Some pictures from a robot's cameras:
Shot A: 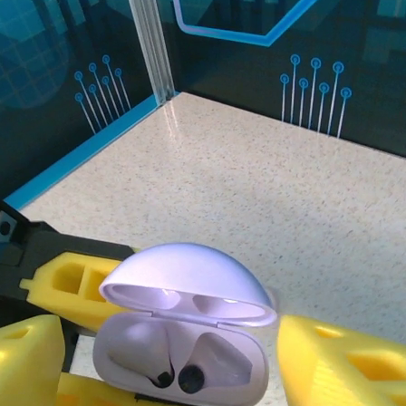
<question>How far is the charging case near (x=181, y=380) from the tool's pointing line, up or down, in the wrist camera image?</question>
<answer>In the tool frame, the up-or-down offset from the tool line to the charging case near (x=181, y=380) is 1.9 centimeters down.</answer>
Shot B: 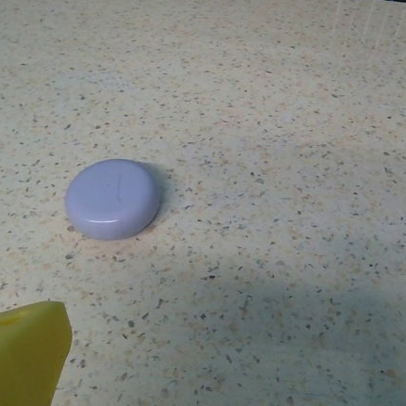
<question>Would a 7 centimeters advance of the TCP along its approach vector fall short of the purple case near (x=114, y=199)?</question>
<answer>yes</answer>
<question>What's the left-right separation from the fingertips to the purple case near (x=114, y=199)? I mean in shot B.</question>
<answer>I need to move sideways to line up with the purple case near (x=114, y=199), and the move is 6.9 centimeters left.</answer>
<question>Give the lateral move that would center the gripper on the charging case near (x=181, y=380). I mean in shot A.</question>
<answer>Measured sideways from the fingers, the position of the charging case near (x=181, y=380) is 0.4 centimeters right.</answer>
